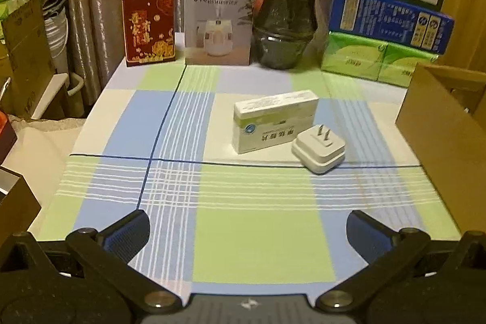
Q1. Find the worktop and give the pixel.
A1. 263,246

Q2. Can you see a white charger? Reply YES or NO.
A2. YES.

